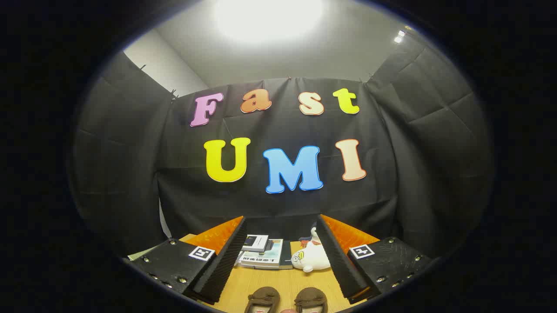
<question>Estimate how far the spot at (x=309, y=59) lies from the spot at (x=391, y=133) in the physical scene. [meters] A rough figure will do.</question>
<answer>~1.72 meters</answer>
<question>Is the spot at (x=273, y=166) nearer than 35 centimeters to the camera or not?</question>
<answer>no</answer>
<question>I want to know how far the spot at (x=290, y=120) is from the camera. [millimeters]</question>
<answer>~891 millimeters</answer>
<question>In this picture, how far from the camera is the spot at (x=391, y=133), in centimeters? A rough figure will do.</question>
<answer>~77 centimeters</answer>
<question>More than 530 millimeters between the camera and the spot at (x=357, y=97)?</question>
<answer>yes</answer>
